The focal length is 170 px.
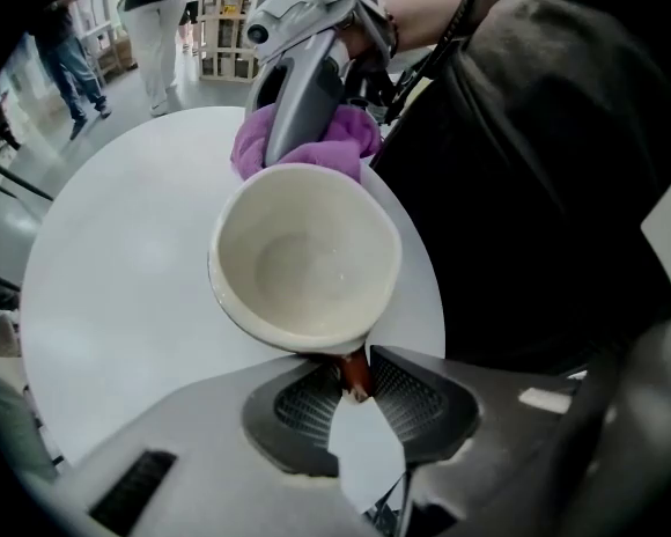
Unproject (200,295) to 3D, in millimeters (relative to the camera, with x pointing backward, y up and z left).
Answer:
(-109, -20, 96)

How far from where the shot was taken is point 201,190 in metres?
0.124

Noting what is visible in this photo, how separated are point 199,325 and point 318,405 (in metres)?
0.094

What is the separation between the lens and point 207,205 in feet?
0.407

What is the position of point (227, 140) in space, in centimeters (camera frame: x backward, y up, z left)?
(-14.1, 12.9, 11.4)

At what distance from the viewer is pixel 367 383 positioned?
0.103 metres

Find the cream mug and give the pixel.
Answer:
(305, 259)

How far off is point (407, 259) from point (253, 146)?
6.63 inches

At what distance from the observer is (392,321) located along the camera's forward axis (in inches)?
6.11

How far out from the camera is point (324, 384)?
9.0 cm

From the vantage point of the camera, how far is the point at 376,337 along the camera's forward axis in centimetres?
14.7

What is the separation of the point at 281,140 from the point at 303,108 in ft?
0.076

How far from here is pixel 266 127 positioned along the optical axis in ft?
0.271

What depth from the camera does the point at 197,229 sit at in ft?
0.385

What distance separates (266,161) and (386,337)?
16.3cm
